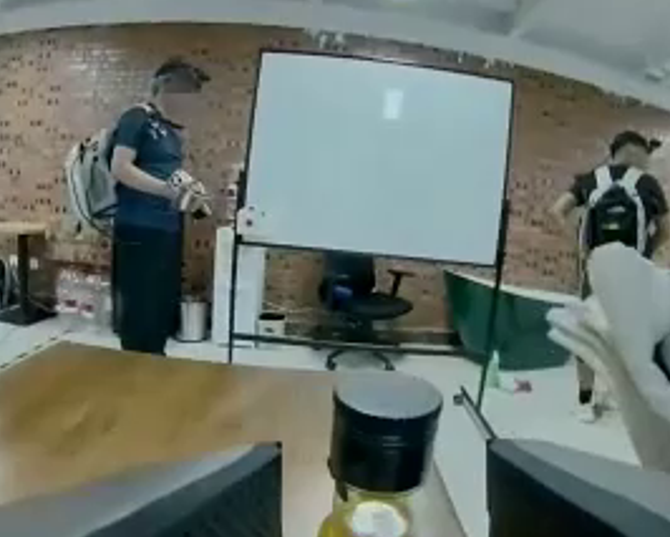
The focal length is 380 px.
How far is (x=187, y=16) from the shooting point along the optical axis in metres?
2.768

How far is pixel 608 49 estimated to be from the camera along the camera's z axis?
279.8 centimetres

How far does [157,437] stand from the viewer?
394 mm

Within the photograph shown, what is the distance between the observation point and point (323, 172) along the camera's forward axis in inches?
63.56

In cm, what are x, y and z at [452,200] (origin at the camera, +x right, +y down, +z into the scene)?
(51.7, -30.5, 161.9)

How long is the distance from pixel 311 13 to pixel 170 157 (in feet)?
6.671

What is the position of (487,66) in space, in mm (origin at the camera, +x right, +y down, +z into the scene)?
(1287, -1772, 2895)

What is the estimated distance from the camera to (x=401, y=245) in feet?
5.372

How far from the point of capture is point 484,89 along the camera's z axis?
156.2cm

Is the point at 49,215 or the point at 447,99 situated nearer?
the point at 447,99

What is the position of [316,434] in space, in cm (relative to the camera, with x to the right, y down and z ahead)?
(-2.5, 19.6, 43.3)

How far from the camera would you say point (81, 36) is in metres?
2.764

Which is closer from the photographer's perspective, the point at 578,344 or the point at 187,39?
the point at 578,344

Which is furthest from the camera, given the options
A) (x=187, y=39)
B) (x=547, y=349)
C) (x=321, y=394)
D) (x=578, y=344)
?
(x=187, y=39)

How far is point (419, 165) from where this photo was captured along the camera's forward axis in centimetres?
160.9

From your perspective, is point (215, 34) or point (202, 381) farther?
point (215, 34)

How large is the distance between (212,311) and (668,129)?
468.3 cm

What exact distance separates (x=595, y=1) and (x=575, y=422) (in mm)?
3141

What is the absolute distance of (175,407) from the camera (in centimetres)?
46.3

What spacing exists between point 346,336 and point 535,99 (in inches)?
103.88

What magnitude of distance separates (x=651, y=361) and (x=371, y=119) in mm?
1609

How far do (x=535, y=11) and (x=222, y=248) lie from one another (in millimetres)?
3036

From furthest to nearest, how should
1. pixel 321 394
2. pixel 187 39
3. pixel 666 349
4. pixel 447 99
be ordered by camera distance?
pixel 187 39 > pixel 447 99 > pixel 321 394 > pixel 666 349
